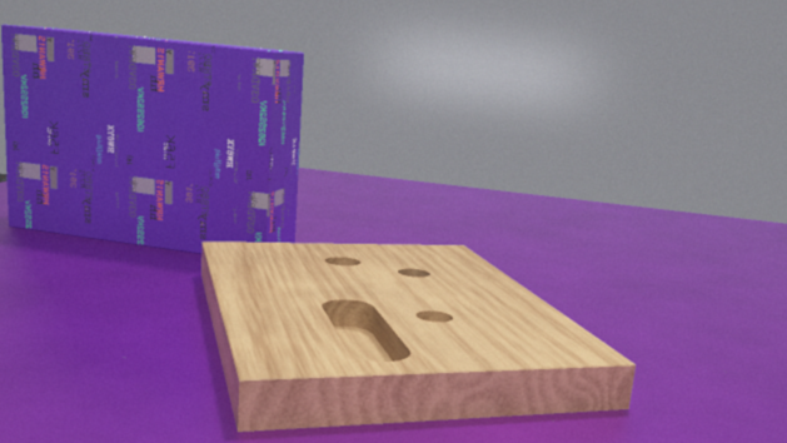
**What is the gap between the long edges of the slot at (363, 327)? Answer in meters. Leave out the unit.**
0.026

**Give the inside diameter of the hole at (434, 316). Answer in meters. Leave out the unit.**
0.018

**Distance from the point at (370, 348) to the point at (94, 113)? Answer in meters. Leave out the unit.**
0.288

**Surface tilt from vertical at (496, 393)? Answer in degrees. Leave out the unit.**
0

